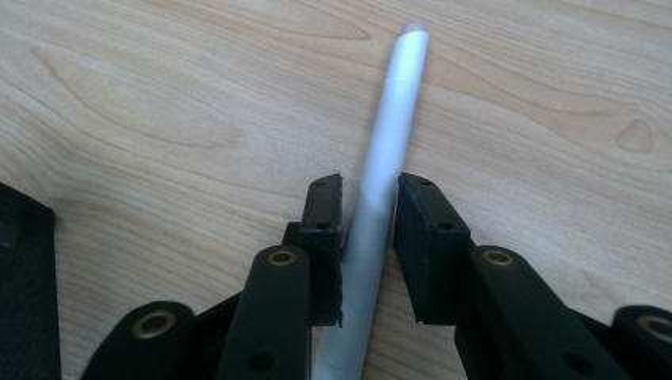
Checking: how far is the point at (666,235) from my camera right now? Roughly 11.1 centimeters.
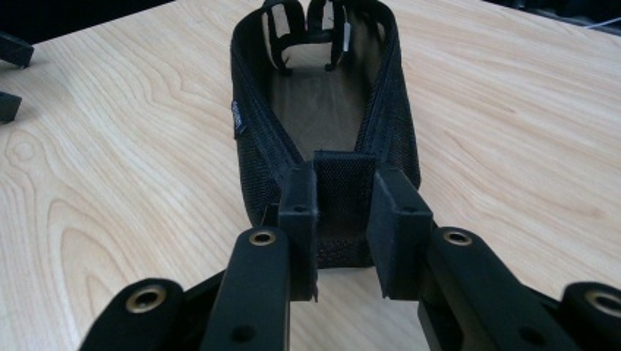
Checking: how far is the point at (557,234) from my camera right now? Roughly 17.0 centimeters.
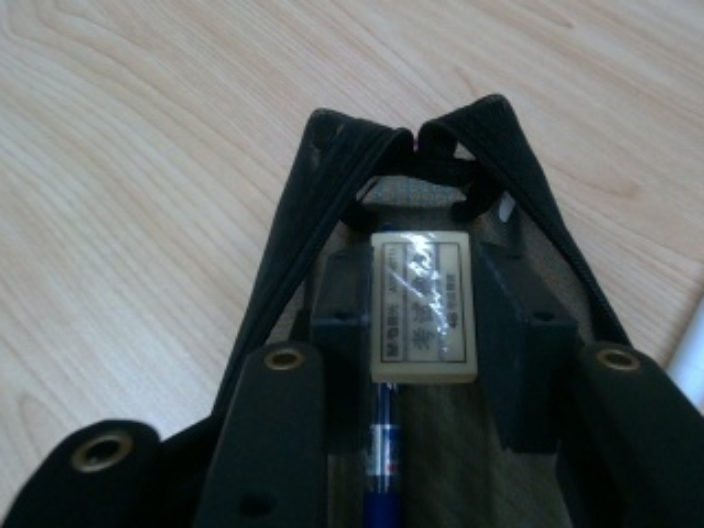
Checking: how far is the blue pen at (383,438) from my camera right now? Roughly 15.4 centimeters.
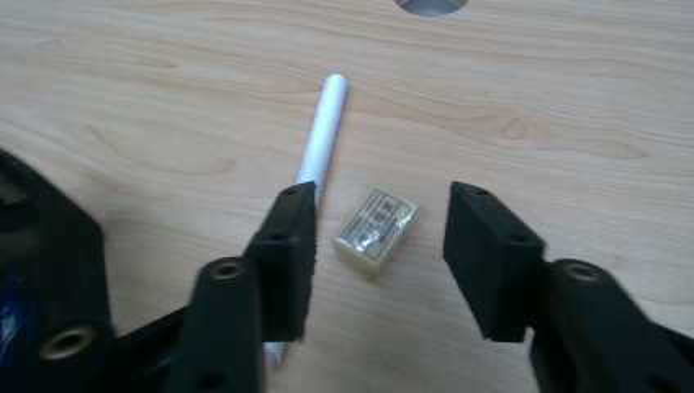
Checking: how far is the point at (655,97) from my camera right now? Roughly 18.0 centimeters.
